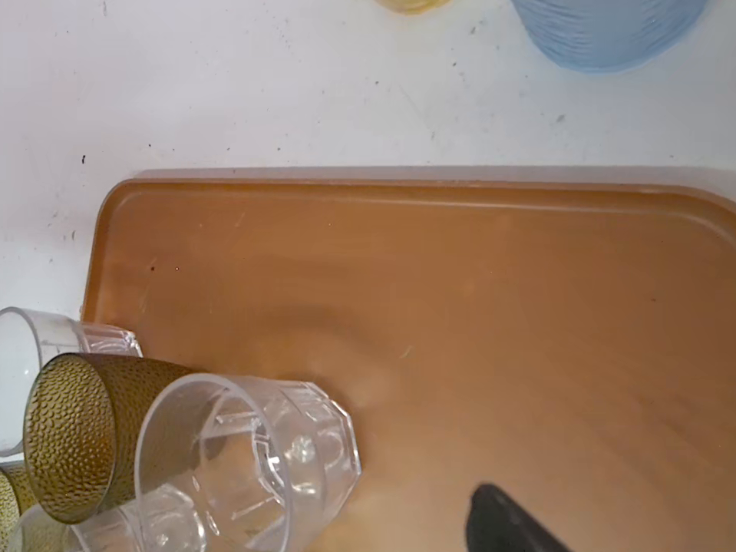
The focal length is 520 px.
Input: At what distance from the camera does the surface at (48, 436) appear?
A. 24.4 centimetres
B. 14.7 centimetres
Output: A
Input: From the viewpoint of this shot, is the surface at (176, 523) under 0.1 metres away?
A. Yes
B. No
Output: B
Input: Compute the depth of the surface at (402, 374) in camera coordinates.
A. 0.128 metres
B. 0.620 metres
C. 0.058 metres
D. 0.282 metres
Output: D
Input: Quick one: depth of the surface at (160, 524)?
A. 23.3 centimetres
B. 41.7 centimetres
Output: A
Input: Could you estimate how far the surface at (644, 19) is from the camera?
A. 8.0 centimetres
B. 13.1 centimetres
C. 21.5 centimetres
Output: C
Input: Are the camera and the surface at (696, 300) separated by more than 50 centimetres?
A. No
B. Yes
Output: A
